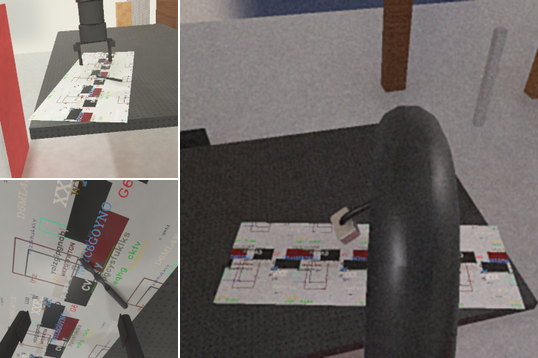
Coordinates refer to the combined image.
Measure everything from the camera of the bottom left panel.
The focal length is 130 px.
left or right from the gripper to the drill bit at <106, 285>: right
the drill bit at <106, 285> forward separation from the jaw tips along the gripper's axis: 0.049 meters
